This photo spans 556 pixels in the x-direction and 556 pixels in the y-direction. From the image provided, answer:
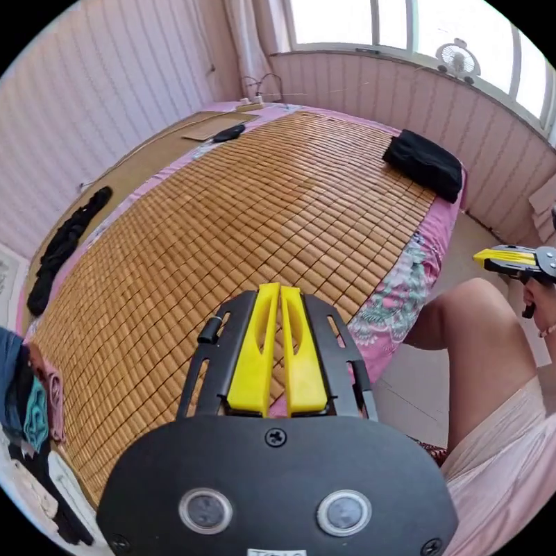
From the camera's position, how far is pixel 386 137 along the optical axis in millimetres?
624

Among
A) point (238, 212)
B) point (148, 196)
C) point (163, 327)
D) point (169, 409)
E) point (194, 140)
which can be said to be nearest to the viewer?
point (169, 409)

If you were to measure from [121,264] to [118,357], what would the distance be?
0.917 ft

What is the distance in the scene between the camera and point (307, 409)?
5.9 cm

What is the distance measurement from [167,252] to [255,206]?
10.11 inches

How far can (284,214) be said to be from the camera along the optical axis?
0.45 metres

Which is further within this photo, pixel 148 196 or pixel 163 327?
pixel 148 196

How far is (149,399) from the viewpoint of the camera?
28.7cm

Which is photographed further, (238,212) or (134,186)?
(134,186)

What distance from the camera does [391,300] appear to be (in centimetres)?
32.3

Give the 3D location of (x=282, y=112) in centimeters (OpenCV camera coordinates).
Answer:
(1.7, -92.1, 86.6)

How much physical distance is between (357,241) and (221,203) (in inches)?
14.67

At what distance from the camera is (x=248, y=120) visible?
33.94 inches

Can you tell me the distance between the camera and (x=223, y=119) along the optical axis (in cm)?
95.5

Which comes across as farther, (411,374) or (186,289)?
(411,374)

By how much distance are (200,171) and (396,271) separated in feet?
2.32

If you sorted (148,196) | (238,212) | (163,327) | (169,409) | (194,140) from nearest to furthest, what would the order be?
1. (169,409)
2. (163,327)
3. (238,212)
4. (148,196)
5. (194,140)

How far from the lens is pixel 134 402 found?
0.28 m

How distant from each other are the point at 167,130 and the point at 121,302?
1447 mm

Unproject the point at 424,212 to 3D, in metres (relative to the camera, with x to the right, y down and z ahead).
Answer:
(0.378, -0.173, 0.406)

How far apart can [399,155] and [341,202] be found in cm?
27.9

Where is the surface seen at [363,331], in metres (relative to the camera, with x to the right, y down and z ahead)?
(0.145, 0.090, 0.305)

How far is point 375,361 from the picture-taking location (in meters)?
0.29
